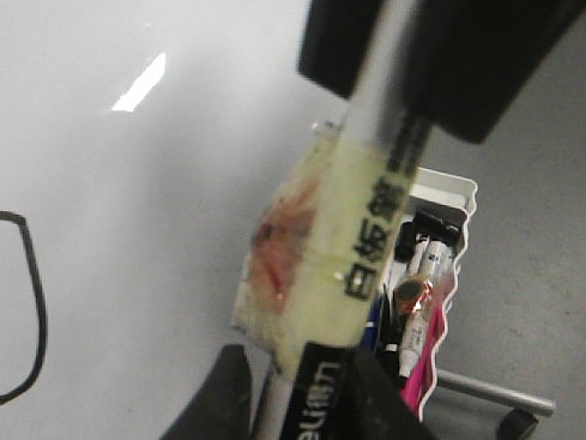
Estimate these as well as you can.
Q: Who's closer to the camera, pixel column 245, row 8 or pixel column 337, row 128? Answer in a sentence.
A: Of the two, pixel column 245, row 8 and pixel column 337, row 128, the one nearest the camera is pixel column 337, row 128.
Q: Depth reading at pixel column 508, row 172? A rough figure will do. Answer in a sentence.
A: The camera's distance to pixel column 508, row 172 comes out to 1378 millimetres.
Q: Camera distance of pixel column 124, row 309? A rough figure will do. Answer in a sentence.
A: The z-distance from the camera to pixel column 124, row 309 is 196 millimetres.
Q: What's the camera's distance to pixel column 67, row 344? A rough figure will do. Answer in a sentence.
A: In this image, the depth of pixel column 67, row 344 is roughly 181 millimetres.
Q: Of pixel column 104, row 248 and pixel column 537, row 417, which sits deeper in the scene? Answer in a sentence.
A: Measured from the camera, the farther of pixel column 104, row 248 and pixel column 537, row 417 is pixel column 537, row 417.
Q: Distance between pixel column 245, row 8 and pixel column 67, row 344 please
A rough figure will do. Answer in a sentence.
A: The distance of pixel column 245, row 8 from pixel column 67, row 344 is about 154 millimetres.
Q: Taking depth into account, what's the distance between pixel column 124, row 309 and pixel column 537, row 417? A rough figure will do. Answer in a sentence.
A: Between pixel column 124, row 309 and pixel column 537, row 417, the distance is 1012 millimetres.
